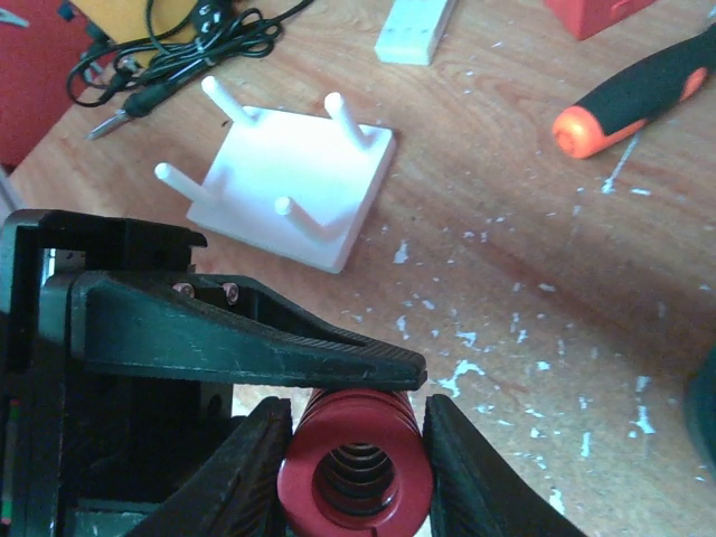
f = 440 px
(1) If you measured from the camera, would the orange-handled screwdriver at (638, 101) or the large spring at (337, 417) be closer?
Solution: The large spring.
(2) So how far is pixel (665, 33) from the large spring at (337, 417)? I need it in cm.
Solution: Approximately 36.4 centimeters.
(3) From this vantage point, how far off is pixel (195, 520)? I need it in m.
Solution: About 0.052 meters from the camera.
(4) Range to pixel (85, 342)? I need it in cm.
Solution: Around 9.6 centimeters.
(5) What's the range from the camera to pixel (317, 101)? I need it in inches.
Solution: I'd estimate 15.6 inches.
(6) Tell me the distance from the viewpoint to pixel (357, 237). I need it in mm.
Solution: Close to 336 millimeters.
